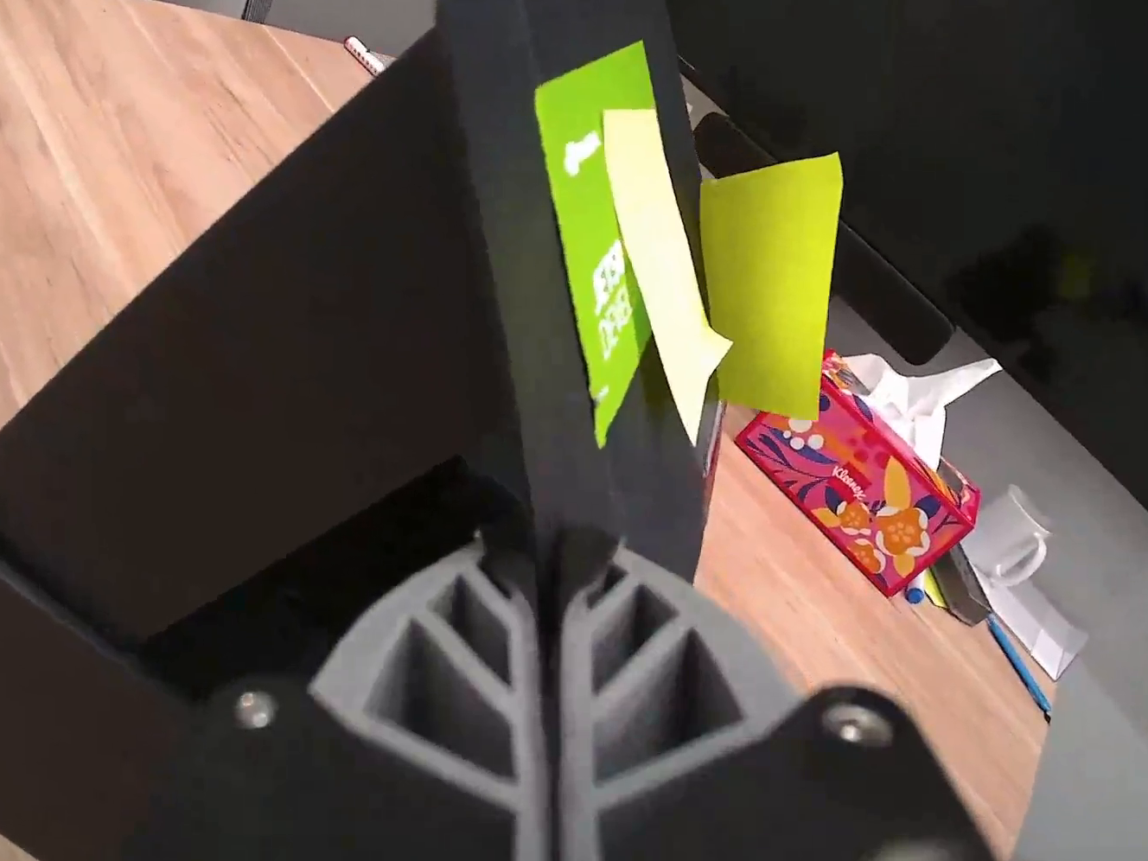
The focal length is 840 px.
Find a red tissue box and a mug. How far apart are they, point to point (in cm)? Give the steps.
Red tissue box: at (851, 475), depth ≈ 84.0 cm
Mug: at (1004, 546), depth ≈ 100.8 cm
Offset across the image ≈ 29.1 cm
Depth offset = 100.8 - 84.0 = 16.8 cm
Distance = √(offset across the image² + depth offset²) = √(29.1² + 16.8²) = 33.6 cm
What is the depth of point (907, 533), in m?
0.823
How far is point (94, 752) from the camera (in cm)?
21.7
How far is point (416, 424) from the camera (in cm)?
13.3
